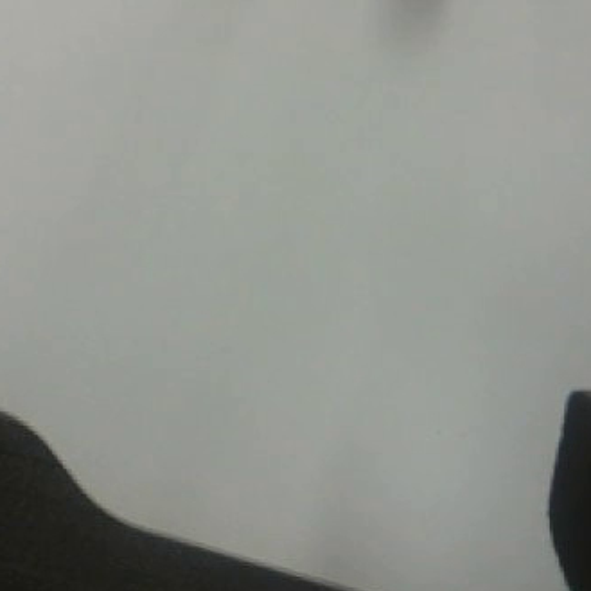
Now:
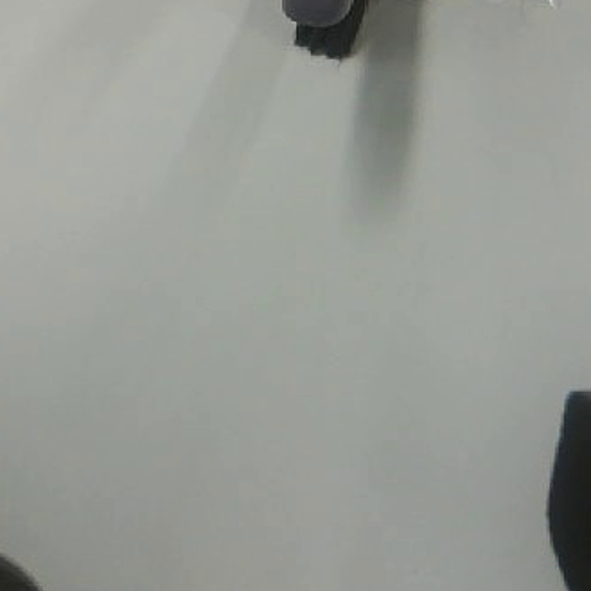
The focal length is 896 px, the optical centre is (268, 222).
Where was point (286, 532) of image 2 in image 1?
[302, 394]
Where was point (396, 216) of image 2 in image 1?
[432, 43]
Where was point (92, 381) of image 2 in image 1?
[97, 233]
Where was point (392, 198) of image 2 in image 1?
[429, 21]
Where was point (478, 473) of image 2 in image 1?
[508, 333]
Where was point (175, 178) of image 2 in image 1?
out of view
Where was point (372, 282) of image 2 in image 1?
[403, 122]
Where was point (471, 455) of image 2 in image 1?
[502, 314]
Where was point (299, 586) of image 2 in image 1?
[314, 449]
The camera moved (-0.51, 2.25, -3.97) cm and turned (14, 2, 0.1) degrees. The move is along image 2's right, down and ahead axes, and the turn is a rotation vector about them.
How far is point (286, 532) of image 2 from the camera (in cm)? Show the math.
Same point in image 1: (302, 394)
Lens distortion: small
With the camera's turn undone = (302, 394) rotated by (-14, -2, -0.1) degrees = (273, 637)
Shift in y = 637 - 532 = 105 px
Pixels from centre = 637 - 222 = 415 px
Depth = (focal length * move down - pixels from centre * move ahead) / shift = (896 * 2.25 - 415 * (-3.97)) / 105 = (2016 - (-1647.55)) / 105 = 3663.55 / 105 = 34.9 cm
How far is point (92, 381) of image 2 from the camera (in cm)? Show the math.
Same point in image 1: (97, 233)
Lens distortion: small
With the camera's turn undone = (97, 233) rotated by (-14, -2, -0.1) degrees = (58, 458)
Shift in y = 458 - 381 = 77 px
Pixels from centre = 458 - 222 = 236 px
Depth = (focal length * move down - pixels from centre * move ahead) / shift = (896 * 2.25 - 236 * (-3.97)) / 77 = (2016 - (-936.92)) / 77 = 2952.92 / 77 = 38.3 cm
